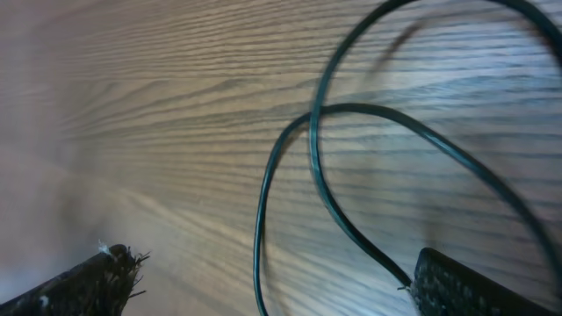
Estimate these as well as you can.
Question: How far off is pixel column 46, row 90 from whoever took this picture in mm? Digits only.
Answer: 430

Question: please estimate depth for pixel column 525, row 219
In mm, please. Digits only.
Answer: 132

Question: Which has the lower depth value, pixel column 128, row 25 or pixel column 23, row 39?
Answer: pixel column 128, row 25

